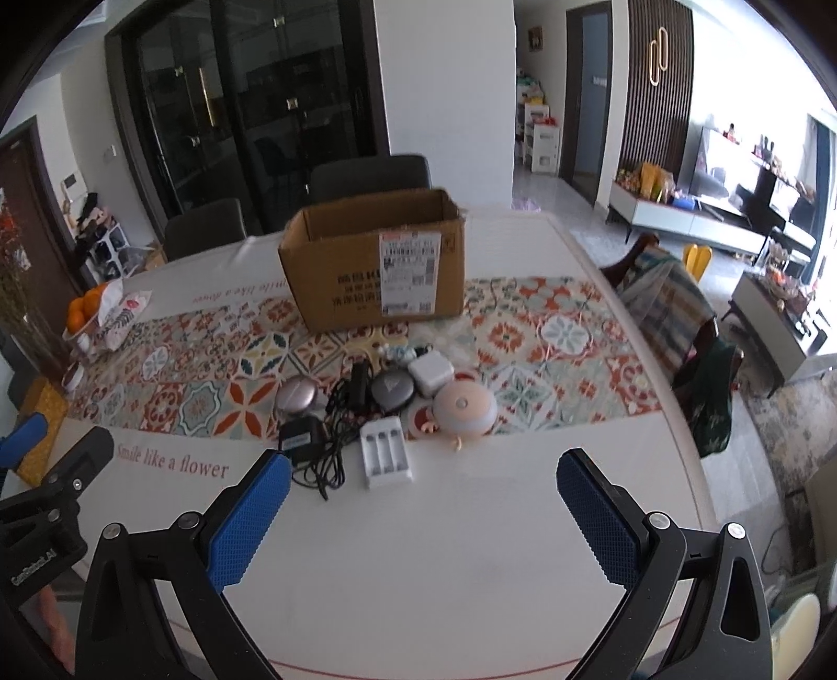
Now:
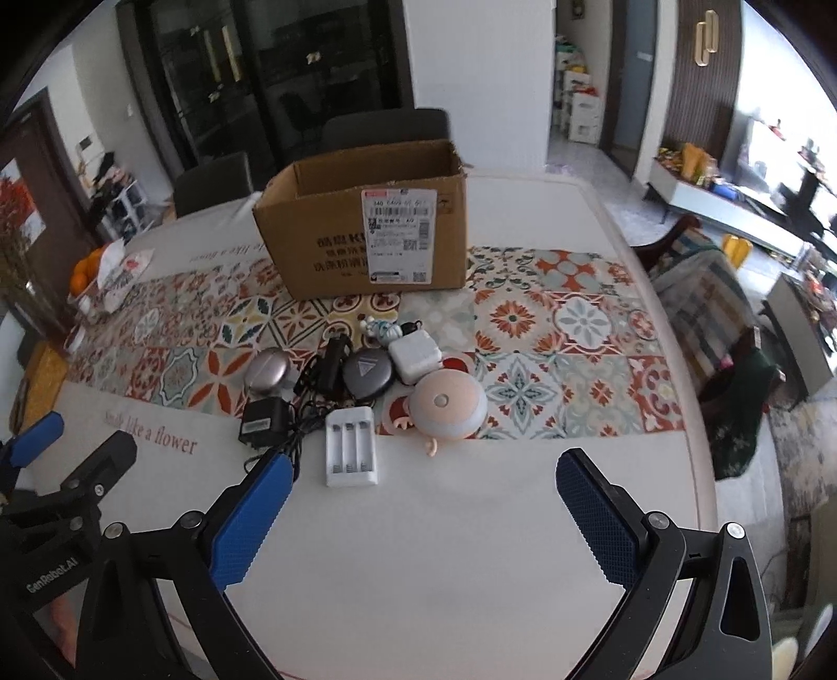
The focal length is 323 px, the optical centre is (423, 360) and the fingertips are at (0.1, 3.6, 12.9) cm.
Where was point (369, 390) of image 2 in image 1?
[396, 403]
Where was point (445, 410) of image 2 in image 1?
[465, 410]
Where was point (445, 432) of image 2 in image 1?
[468, 429]
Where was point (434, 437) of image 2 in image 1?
[459, 434]
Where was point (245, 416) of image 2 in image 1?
[281, 435]
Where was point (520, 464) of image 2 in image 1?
[530, 451]
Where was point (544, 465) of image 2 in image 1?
[549, 451]
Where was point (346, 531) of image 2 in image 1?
[390, 524]
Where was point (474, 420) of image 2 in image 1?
[489, 417]
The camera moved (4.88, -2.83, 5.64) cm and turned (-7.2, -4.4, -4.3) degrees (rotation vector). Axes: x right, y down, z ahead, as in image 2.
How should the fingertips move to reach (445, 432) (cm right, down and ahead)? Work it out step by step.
In image 1: (468, 429)
Lens distortion: small
With the camera's turn undone = (468, 429) rotated by (7.2, 4.4, 4.3) degrees = (489, 392)
Shift in x = 489 − 445 = 44 px
Pixels from centre = 489 − 423 = 66 px
Depth = (focal length × move right − pixels from centre × move ahead) / shift = (323 × 4.88 − 66 × 5.64) / 44 = (1576.24 − 372.24) / 44 = 1204 / 44 = 27.4 cm
Right of the camera ≈ 1.9 cm
Down from the camera ≈ 6.3 cm
Offset = (right, down, depth) − fingertips = (1.9, 6.3, 27.4) − (0.1, 3.6, 12.9) = (1.8, 2.7, 14.5) cm
Is that point where the fingertips would close? no
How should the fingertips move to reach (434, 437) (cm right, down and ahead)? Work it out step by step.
In image 1: (459, 434)
Lens distortion: small
With the camera's turn undone = (459, 434) rotated by (7.2, 4.4, 4.3) degrees = (479, 396)
Shift in x = 479 − 434 = 45 px
Pixels from centre = 479 − 423 = 56 px
Depth = (focal length × move right − pixels from centre × move ahead) / shift = (323 × 4.88 − 56 × 5.64) / 45 = (1576.24 − 315.84) / 45 = 1260.4 / 45 = 28.0 cm
Right of the camera = (x − centre x) × depth / focal length = (434 − 423) × 28.0 / 323 = 1.0 cm
Down from the camera = (y − centre y) × depth / focal length = (437 − 360) × 28.0 / 323 = 6.7 cm
Offset = (right, down, depth) − fingertips = (1.0, 6.7, 28.0) − (0.1, 3.6, 12.9) = (0.9, 3.1, 15.1) cm
Is that point where the fingertips would close? no
